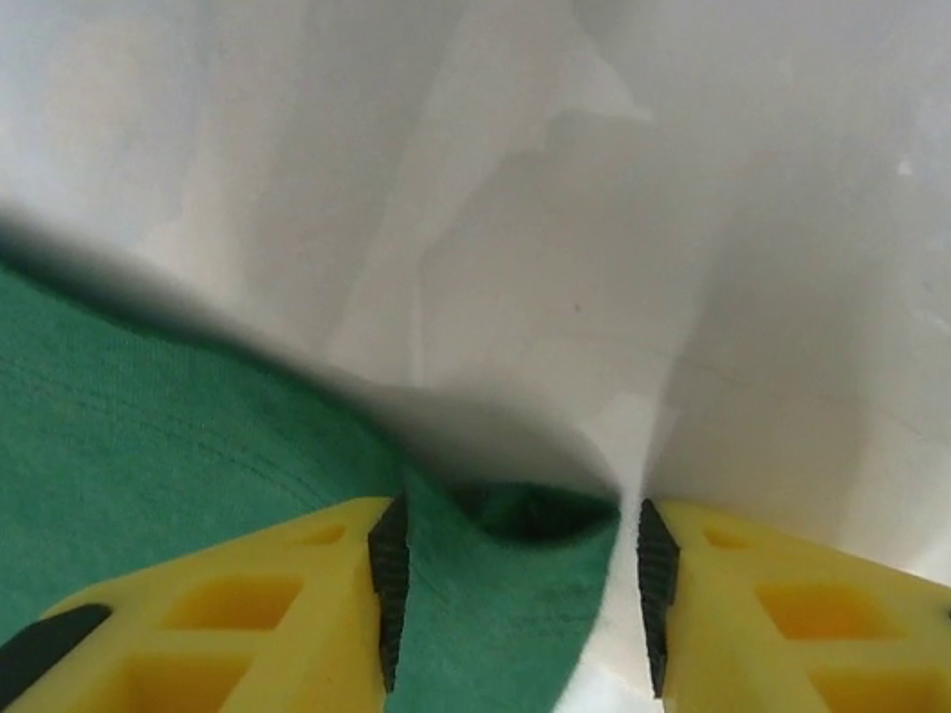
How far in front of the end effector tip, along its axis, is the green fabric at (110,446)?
2 centimeters
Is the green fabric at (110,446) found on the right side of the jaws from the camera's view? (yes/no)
no
